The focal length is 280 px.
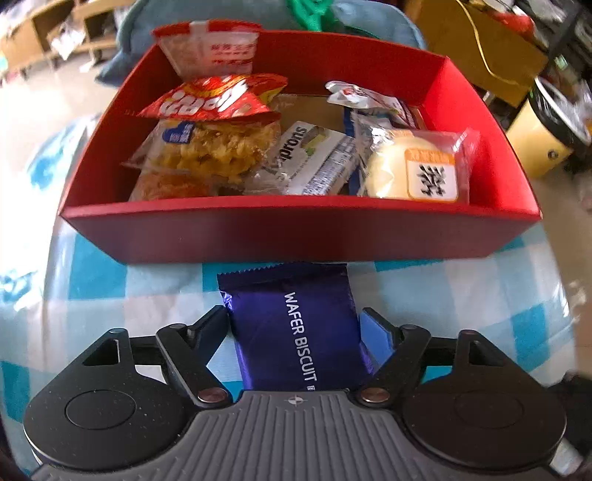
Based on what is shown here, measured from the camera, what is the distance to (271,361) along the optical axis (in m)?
0.13

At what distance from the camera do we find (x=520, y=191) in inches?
5.49

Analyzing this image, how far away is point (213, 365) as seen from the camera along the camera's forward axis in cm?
14.8

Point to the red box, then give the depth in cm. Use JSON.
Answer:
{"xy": [296, 236], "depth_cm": 13.9}

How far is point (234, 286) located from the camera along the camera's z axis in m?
0.15

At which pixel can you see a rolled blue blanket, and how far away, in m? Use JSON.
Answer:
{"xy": [370, 18], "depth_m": 0.243}

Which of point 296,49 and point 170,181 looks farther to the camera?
point 296,49

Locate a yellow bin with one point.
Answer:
[544, 140]

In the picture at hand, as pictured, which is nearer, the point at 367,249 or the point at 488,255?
the point at 367,249

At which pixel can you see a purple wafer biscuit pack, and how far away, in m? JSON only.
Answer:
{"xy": [296, 326], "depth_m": 0.140}

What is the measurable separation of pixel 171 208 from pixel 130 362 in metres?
0.07

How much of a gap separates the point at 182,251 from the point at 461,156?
183 millimetres

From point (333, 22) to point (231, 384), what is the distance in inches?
14.07

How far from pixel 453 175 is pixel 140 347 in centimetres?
18.6

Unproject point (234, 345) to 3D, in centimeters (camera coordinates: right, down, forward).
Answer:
(-3.5, 5.5, 15.0)

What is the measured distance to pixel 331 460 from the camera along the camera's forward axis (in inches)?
1.62

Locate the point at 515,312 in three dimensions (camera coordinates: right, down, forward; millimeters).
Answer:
(184, 52, 173)

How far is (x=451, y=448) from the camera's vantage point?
38 millimetres

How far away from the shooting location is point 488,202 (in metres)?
0.17

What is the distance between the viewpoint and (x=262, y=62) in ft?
0.68
